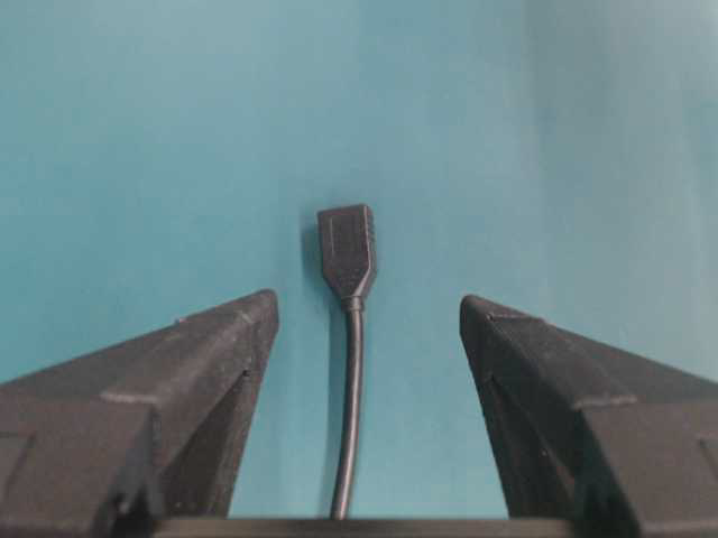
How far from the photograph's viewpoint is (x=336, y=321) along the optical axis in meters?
0.249

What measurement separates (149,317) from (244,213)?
0.168ft

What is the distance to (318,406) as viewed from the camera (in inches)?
9.53

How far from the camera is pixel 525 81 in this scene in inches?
10.70

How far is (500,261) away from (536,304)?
0.76 inches

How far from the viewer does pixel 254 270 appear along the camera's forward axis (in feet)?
0.852

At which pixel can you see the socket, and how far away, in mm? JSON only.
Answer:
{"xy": [346, 250], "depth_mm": 232}

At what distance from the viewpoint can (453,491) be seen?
23.4cm

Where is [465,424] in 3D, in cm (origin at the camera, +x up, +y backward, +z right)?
(-5.4, -23.9, 4.0)

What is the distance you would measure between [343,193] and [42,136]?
0.116 meters

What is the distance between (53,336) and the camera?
250mm

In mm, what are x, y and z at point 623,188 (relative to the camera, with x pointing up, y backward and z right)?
(28, -259, 101)

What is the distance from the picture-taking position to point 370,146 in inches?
10.60

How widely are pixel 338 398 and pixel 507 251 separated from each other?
3.12 inches

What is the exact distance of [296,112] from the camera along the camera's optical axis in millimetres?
275
